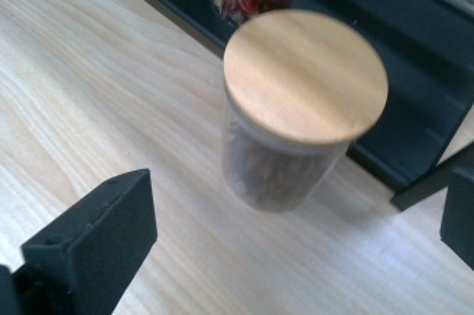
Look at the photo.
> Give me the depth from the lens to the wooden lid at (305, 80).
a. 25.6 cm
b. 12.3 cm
b
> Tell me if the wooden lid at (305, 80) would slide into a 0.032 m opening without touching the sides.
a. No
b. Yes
a
